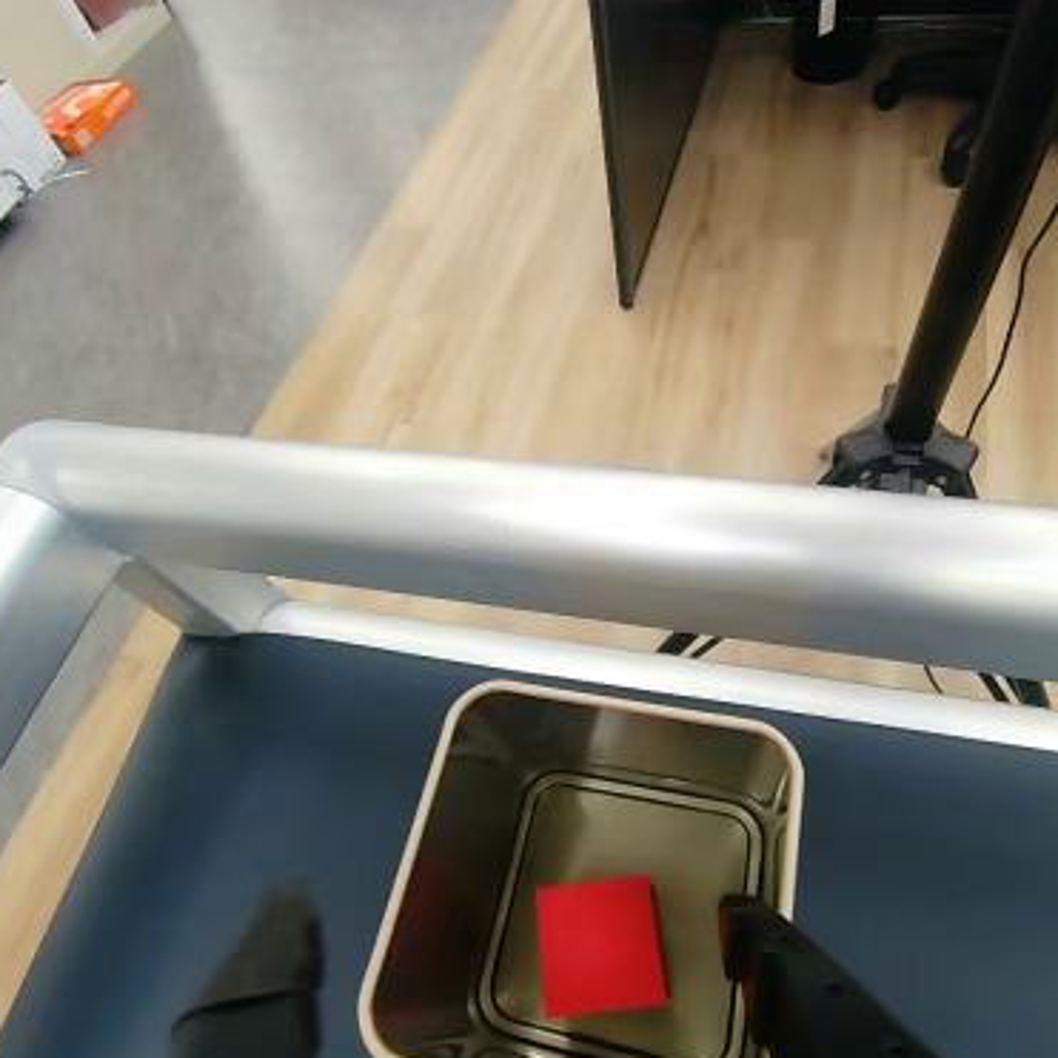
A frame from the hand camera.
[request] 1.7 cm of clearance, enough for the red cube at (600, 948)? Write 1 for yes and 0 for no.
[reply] 0
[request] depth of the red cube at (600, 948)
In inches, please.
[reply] The camera is separated from the red cube at (600, 948) by 6.8 in.
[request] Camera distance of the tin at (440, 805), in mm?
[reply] In this image, the depth of the tin at (440, 805) is roughly 149 mm.
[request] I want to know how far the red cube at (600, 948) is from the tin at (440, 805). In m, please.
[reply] Measured in 3D, the distance from the red cube at (600, 948) to the tin at (440, 805) is 0.059 m.
